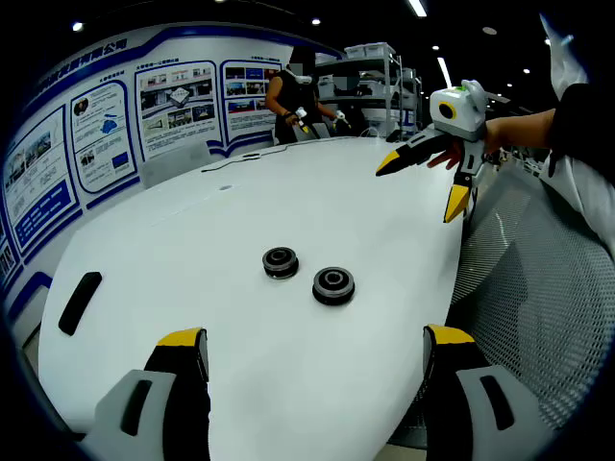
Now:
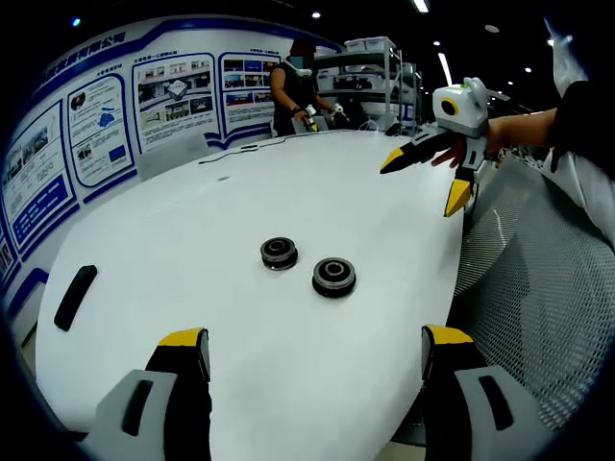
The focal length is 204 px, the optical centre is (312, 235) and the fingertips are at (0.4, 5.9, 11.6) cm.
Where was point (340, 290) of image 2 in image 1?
[339, 298]
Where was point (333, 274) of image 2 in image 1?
[333, 283]
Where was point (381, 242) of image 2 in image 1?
[381, 250]
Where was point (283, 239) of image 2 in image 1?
[285, 249]
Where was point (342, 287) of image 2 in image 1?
[341, 295]
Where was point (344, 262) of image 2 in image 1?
[343, 272]
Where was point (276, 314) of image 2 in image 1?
[277, 321]
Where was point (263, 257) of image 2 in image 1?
[265, 267]
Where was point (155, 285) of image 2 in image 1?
[158, 292]
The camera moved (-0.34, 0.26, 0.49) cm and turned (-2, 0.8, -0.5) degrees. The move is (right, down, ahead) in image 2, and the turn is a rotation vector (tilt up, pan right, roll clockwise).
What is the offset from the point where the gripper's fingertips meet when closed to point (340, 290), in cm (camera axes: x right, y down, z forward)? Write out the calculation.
Match in image 1: (339, 298)
Lens distortion: small
With the camera's turn undone = (339, 298) rotated by (2, -0.8, 0.5) degrees = (335, 290)
Disparity in x = 335 − 340 = -5 px, too small to triangulate
Depth by eye ≈ 19.1 cm
Right of the camera ≈ 2.7 cm
Down from the camera ≈ 5.3 cm
Offset = (right, down, depth) − fingertips = (2.7, 5.3, 19.1) − (0.4, 5.9, 11.6) = (2.3, -0.6, 7.5) cm
Between the fingers? no
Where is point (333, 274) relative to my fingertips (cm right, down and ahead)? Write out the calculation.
Match in image 1: (333, 283)
Lens distortion: small
With the camera's turn undone = (333, 283) rotated by (2, -0.8, 0.5) degrees = (330, 276)
Disparity in x = 330 − 333 = -3 px, too small to triangulate
Depth by eye ≈ 19.7 cm
Right of the camera = (x − centre x) × depth / focal length = (333 − 312) × 19.7 / 204 = 2.0 cm
Down from the camera = (y − centre y) × depth / focal length = (274 − 235) × 19.7 / 204 = 3.8 cm
Offset = (right, down, depth) − fingertips = (2.0, 3.8, 19.7) − (0.4, 5.9, 11.6) = (1.6, -2.1, 8.1) cm
Between the fingers? no
